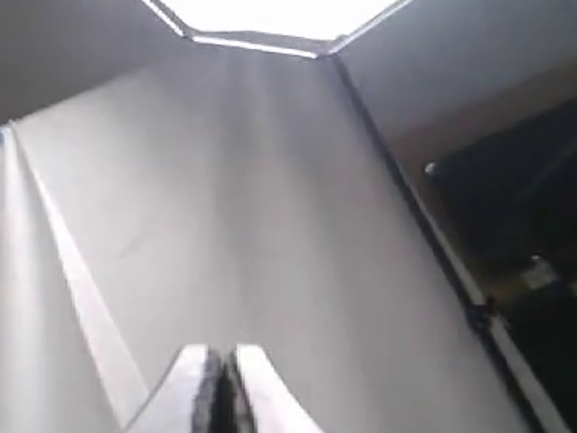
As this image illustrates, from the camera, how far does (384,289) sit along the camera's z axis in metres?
1.174

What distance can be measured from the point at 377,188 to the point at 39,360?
598 mm

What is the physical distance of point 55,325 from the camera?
95.1cm

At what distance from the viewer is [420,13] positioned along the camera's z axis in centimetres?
265.7

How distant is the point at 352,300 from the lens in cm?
115.5

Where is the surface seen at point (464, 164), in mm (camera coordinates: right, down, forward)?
(618, -184, 2765)

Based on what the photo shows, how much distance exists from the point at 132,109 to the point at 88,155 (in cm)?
10.8

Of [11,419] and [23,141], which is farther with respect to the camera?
[23,141]

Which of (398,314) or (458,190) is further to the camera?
(458,190)

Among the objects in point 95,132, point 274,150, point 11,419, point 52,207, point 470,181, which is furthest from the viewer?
point 470,181

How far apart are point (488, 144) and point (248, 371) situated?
9.058ft

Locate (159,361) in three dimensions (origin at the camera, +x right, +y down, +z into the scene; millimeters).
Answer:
(-179, 203, 1037)

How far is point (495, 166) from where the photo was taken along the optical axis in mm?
2785

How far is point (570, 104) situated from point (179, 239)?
2.042 metres

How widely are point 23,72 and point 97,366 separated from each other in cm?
170.3

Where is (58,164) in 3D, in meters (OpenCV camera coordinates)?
(-0.331, -0.075, 1.064)

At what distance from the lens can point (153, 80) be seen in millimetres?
1171

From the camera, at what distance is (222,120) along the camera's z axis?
119.8cm

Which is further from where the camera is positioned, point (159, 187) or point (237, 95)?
point (237, 95)

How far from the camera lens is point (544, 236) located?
2.885 metres

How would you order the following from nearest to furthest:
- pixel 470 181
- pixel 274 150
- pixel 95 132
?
pixel 95 132
pixel 274 150
pixel 470 181

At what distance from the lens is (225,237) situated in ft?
3.721

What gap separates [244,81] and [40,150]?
1.165ft
